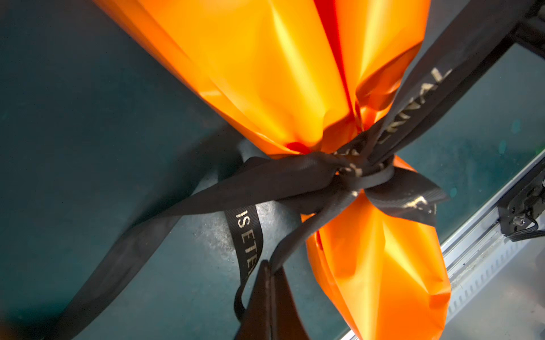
ok so the surface at (139, 272) and the surface at (457, 182), which one is further away from the camera in this shot
Answer in a sentence. Depth comparison of the surface at (139, 272) and the surface at (457, 182): the farther is the surface at (457, 182).
Which one's further back, the surface at (119, 32) or the surface at (272, 90)? Answer in a sentence. In terms of distance to the camera, between the surface at (119, 32) and the surface at (272, 90) the larger belongs to the surface at (119, 32).
Which one is closer up, the surface at (310, 78) or the surface at (45, 102)? Answer in a sentence. In the comparison between the surface at (310, 78) and the surface at (45, 102), the closer to the camera is the surface at (310, 78).
what is distance of the surface at (495, 250) to the camera
Roughly is fine. Answer in a sentence. The surface at (495, 250) lies at roughly 11 inches from the camera.
